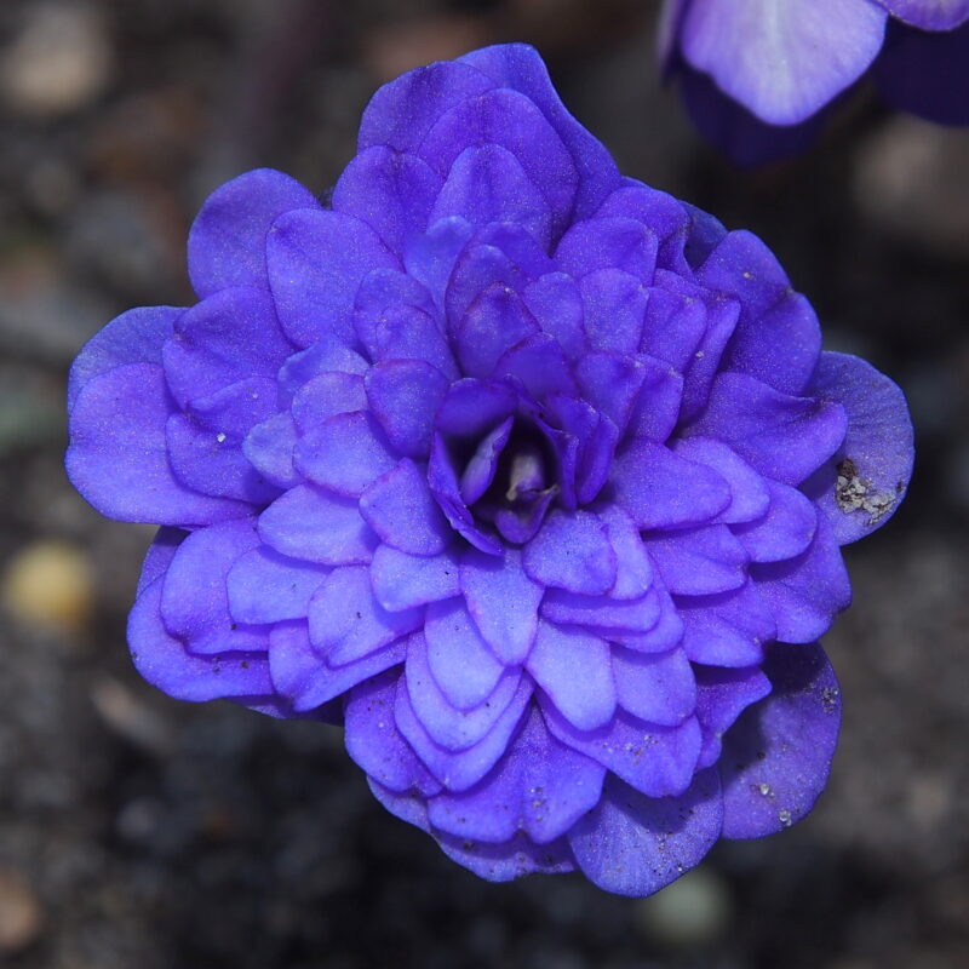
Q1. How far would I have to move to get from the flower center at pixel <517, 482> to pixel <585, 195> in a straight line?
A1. About 7 millimetres.

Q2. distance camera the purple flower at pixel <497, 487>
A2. Estimated at 50 millimetres.

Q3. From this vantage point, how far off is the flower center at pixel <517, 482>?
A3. 49 millimetres.

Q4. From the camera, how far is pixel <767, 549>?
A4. 47 millimetres.

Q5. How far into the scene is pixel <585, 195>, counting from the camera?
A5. 50 millimetres.

